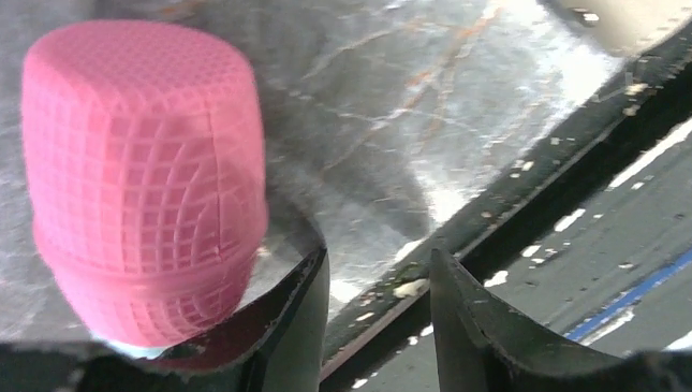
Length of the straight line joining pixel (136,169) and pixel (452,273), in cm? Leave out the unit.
7.5

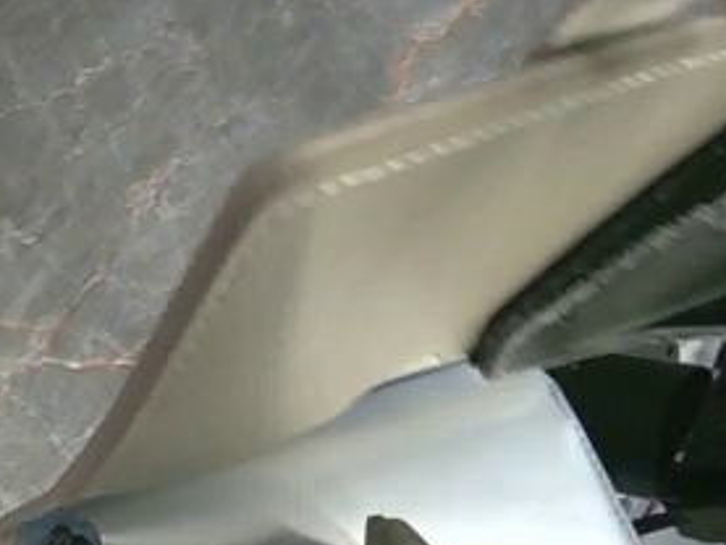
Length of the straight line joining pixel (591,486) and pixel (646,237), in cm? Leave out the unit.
4.3

